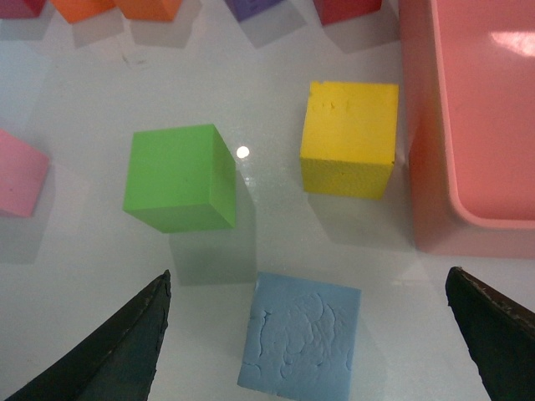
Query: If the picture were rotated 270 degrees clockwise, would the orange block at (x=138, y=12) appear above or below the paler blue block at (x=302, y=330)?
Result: Below
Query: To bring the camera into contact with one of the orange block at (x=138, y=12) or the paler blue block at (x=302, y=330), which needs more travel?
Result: The orange block
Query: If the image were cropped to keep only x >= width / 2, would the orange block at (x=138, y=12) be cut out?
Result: Yes
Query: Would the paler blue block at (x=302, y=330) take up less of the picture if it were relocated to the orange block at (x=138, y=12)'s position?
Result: Yes
